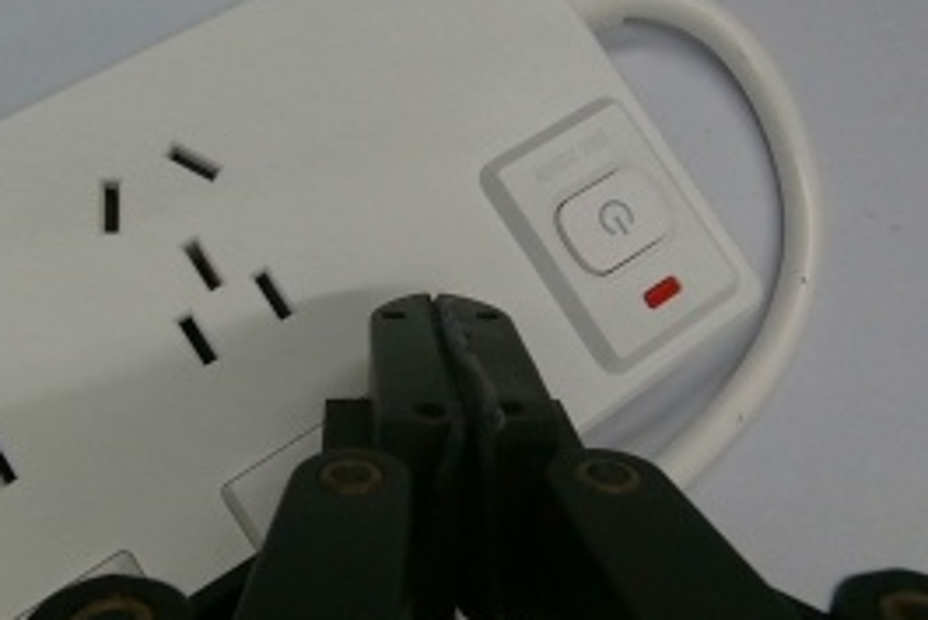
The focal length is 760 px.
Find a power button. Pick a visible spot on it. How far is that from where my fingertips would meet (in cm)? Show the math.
Where the fingertips would meet: pixel (449, 367), depth ≈ 11.2 cm
Power button: pixel (611, 215), depth ≈ 11.9 cm
Ahead = object depth − fingertip depth = 11.9 − 11.2 = 0.7 cm
Right of the fingertips ≈ 2.6 cm
Down from the fingertips ≈ -2.4 cm
Total distance = √(ahead² + right² + down²) = √(0.7² + 2.6² + (-2.4)²) = 3.6 cm
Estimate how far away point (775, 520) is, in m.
0.145
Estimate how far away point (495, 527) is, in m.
0.078
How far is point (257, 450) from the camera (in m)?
0.108
